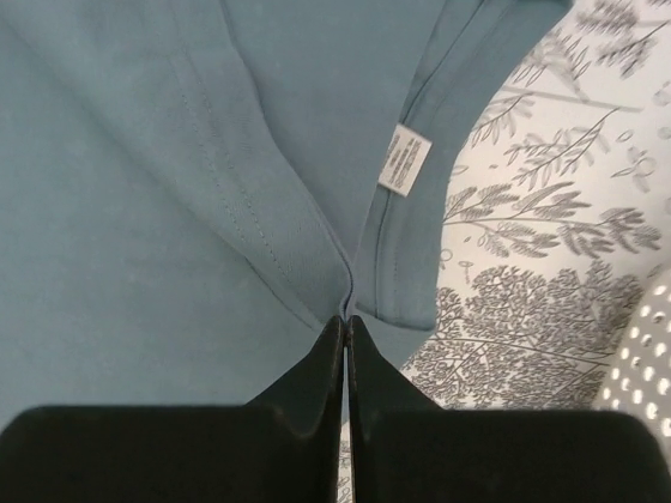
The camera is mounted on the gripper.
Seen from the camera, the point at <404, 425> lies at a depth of 3.3 cm.
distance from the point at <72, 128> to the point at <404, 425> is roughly 22.3 cm
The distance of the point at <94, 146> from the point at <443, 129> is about 15.4 cm.
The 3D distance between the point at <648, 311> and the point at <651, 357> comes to 2.4 cm.
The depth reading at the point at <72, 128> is 20.9 cm.
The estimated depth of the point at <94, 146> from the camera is 21.1 cm.
